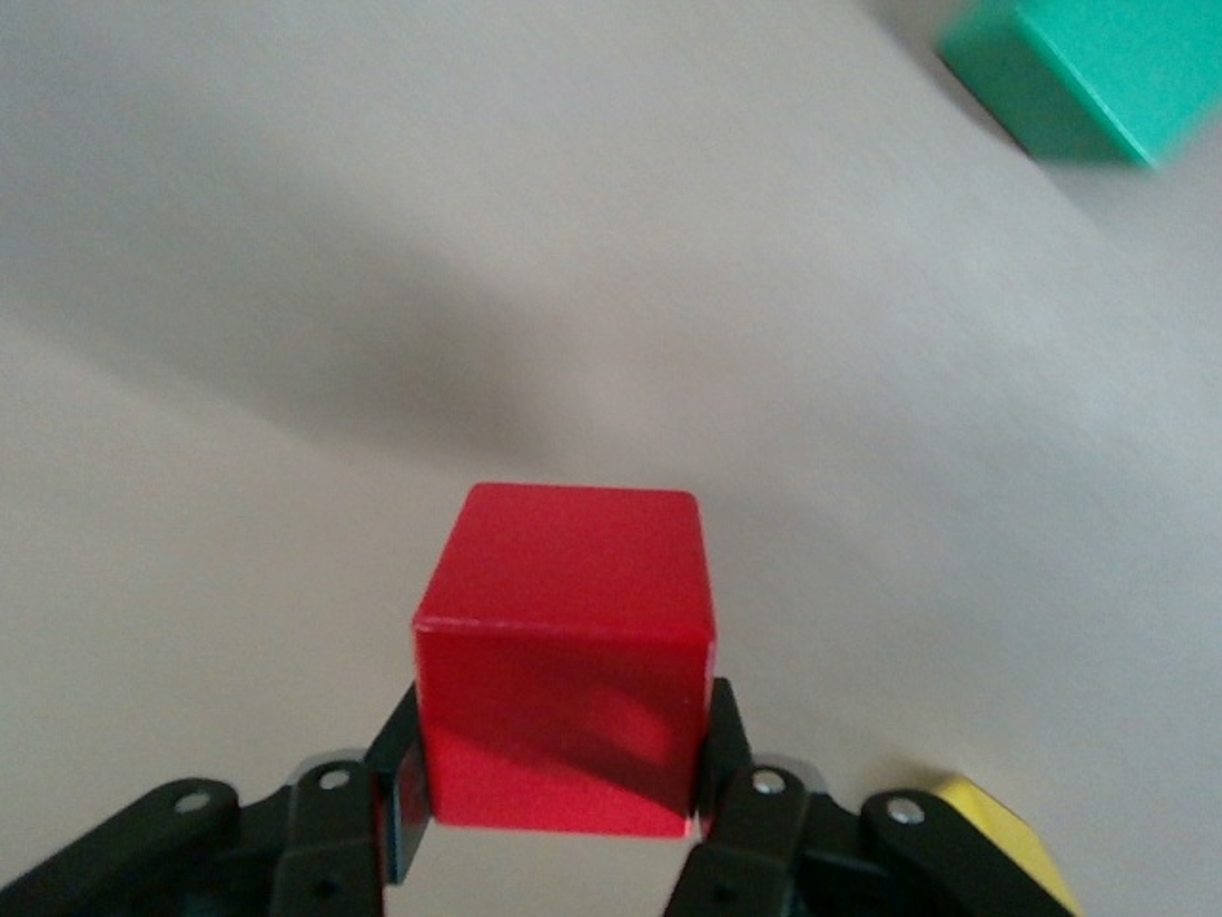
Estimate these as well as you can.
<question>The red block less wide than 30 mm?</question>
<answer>No.</answer>
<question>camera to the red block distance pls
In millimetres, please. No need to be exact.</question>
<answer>Roughly 121 mm.</answer>
